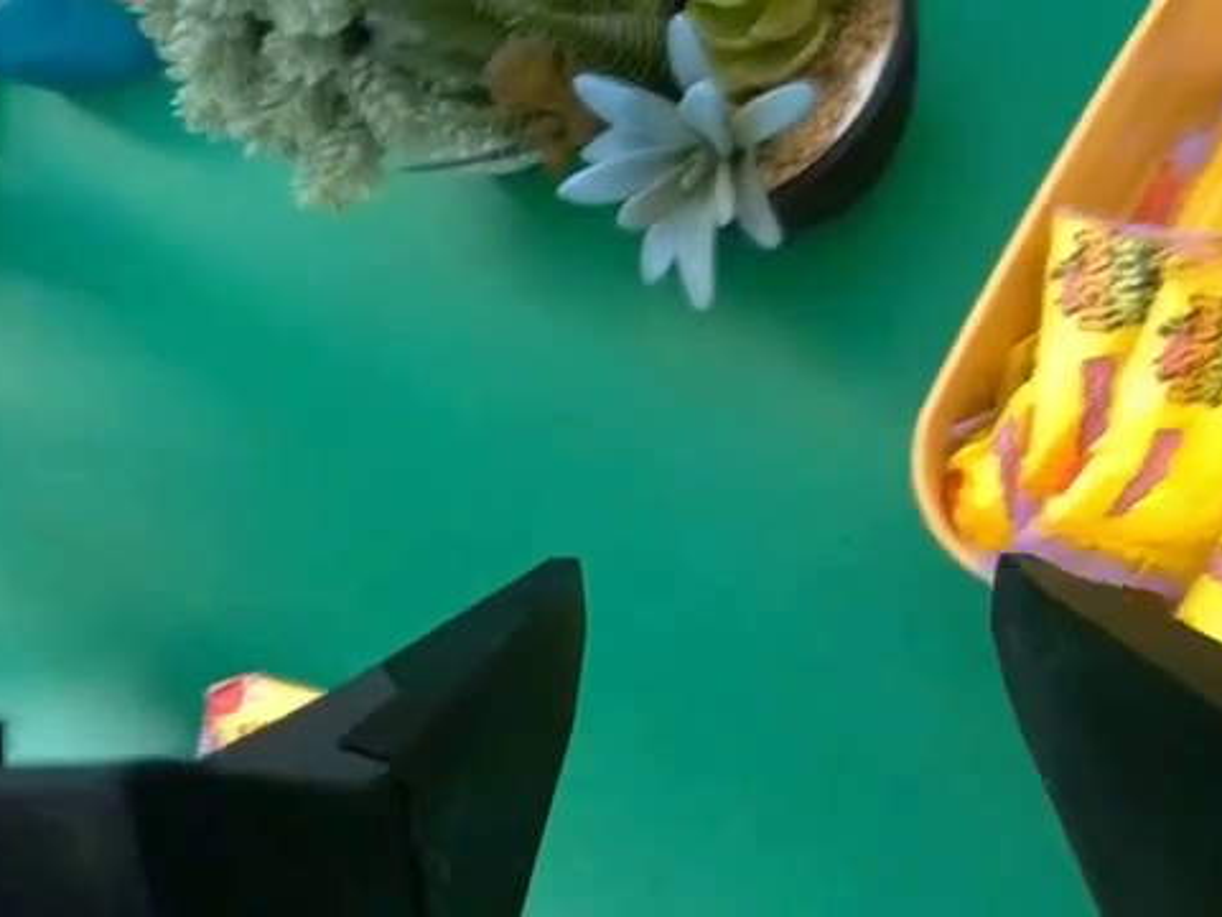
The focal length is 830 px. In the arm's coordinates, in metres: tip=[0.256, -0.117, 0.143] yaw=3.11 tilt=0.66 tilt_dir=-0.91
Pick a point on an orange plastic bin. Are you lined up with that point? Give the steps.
Orange plastic bin: at (983, 383)
Spot straight below the gripper: (975, 583)
Error right in the image: about 0.011 m
Error up in the image: about 0.048 m
Image right, in the arm's axes = (cos(yaw), sin(yaw)) = (cos(3.11), sin(3.11)) = (-1.000, 0.032)
Image up, in the arm's axes = (-sin(yaw), cos(yaw)) = (-0.032, -1.000)
Move = error right * image right + error up * image up = 0.011 * (-1.000, 0.032) + 0.048 * (-0.032, -1.000) = (-0.013, -0.048) m
Target = tip + move = (0.256, -0.117) + (-0.013, -0.048) = (0.243, -0.165) m
Length of the move = sqrt((-0.013)^2 + (-0.048)^2) = 0.050 m
Lined up (within 0.02 m)? 0.050 >= 0.02, so no
